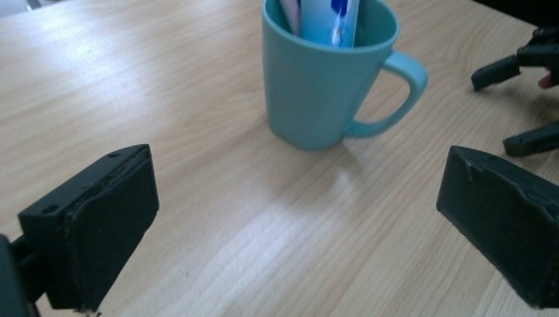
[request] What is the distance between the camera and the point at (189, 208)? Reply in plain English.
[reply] From the lens, the point at (189, 208) is about 20.4 centimetres away.
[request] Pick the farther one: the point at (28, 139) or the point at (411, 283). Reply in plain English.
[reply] Of the pair the point at (28, 139) and the point at (411, 283), the one farther out is the point at (28, 139).
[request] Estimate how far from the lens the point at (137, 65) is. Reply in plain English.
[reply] From where the picture was taken, the point at (137, 65) is about 28.9 centimetres away.
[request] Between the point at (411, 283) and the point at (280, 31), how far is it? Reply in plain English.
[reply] The direct distance between the point at (280, 31) and the point at (411, 283) works out to 17.9 centimetres.
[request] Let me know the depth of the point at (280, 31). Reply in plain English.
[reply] Measured from the camera, the point at (280, 31) is 16.3 centimetres away.
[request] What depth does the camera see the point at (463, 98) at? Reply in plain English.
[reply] The range from the camera to the point at (463, 98) is 30.1 centimetres.
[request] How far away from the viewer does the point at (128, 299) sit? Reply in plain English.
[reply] From the lens, the point at (128, 299) is about 16.8 centimetres away.
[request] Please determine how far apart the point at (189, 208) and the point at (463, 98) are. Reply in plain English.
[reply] The distance of the point at (189, 208) from the point at (463, 98) is about 29.3 centimetres.
